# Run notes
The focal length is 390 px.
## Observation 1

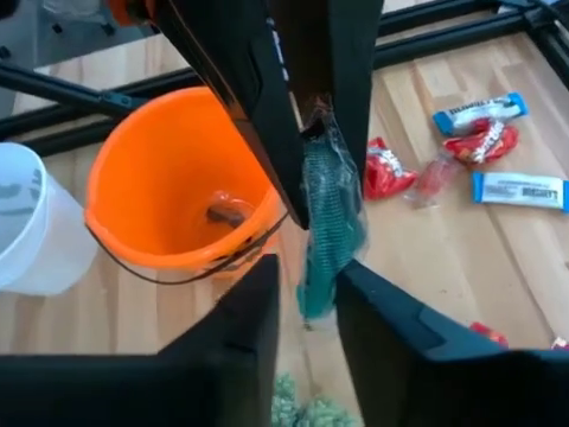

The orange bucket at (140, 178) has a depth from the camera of three hundred sixty-seven millimetres.
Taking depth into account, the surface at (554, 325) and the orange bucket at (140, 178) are three hundred ninety-three millimetres apart.
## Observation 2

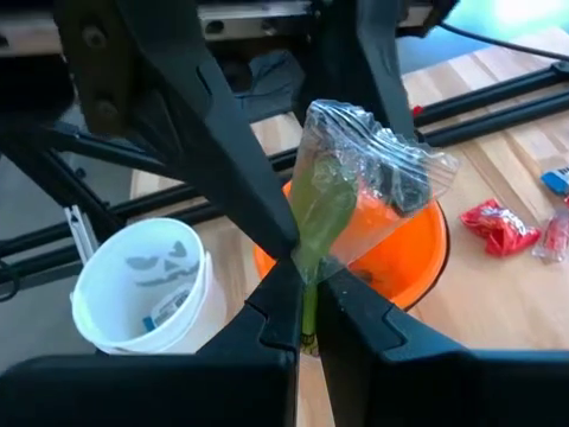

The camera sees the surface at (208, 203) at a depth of five hundred sixty-eight millimetres.
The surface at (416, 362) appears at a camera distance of fifty millimetres.
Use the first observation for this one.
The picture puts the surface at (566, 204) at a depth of three hundred seventy millimetres.
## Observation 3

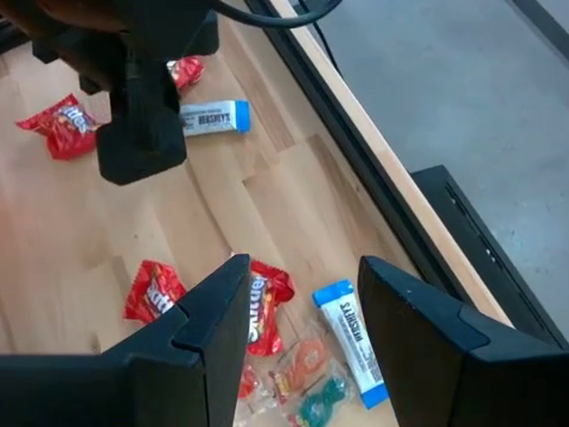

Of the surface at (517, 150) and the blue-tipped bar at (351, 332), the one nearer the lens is the blue-tipped bar at (351, 332).
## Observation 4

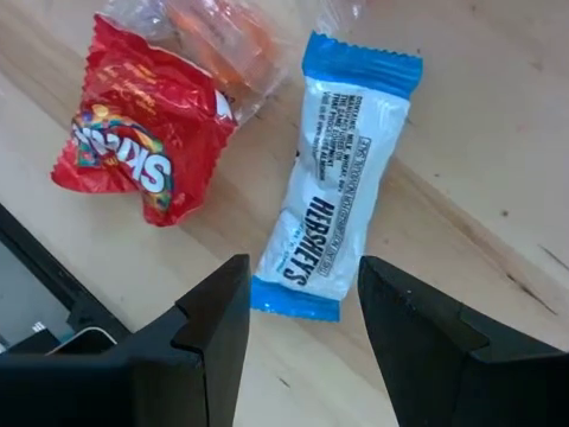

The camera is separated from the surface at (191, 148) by one hundred twenty-five millimetres.
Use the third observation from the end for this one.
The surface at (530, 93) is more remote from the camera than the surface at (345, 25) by four hundred thirty-six millimetres.
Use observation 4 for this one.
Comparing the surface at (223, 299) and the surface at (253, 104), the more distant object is the surface at (253, 104).
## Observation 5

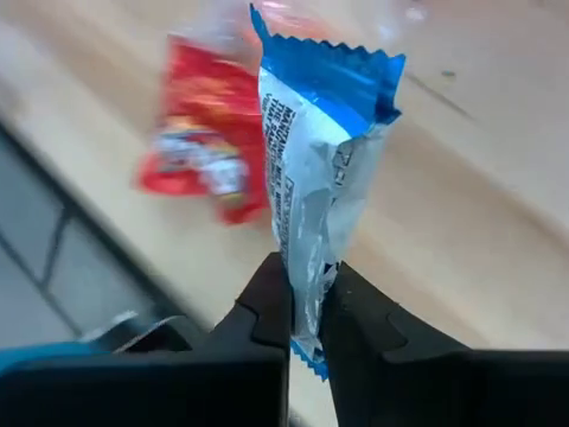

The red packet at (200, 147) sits one hundred fifty-four millimetres from the camera.
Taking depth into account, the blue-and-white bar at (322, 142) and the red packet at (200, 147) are one hundred millimetres apart.
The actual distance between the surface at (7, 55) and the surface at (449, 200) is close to two hundred sixty-nine millimetres.
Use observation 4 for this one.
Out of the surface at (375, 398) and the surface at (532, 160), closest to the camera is the surface at (532, 160).
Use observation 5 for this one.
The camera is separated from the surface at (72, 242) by nine hundred four millimetres.
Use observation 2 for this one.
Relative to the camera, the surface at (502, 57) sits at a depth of six hundred twenty millimetres.
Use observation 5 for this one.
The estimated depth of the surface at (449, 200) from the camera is one hundred twenty-eight millimetres.
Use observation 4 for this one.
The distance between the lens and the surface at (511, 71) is one hundred four millimetres.
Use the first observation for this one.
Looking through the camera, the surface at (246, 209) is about four hundred thirty millimetres away.
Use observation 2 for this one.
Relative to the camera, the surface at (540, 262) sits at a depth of four hundred twelve millimetres.
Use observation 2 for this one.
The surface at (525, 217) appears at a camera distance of four hundred forty-eight millimetres.
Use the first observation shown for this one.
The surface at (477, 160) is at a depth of three hundred ninety-three millimetres.
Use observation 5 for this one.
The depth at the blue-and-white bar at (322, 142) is sixty-five millimetres.
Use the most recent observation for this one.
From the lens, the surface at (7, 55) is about two hundred thirty-five millimetres away.
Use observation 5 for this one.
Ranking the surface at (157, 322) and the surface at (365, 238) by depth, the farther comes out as the surface at (157, 322).
